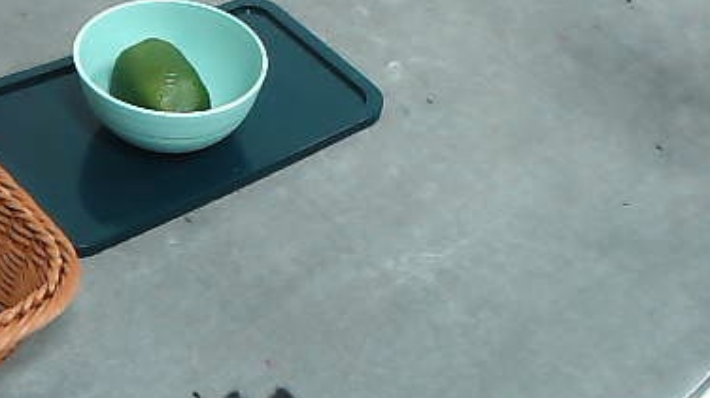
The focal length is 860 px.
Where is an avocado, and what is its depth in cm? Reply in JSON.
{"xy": [155, 76], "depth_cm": 52.7}
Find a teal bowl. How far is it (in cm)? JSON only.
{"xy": [218, 44], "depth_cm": 56.7}
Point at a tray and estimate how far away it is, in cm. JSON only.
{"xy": [104, 189], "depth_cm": 52.5}
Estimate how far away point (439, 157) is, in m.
0.583
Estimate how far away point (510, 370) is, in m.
0.470
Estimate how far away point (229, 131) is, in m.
0.541
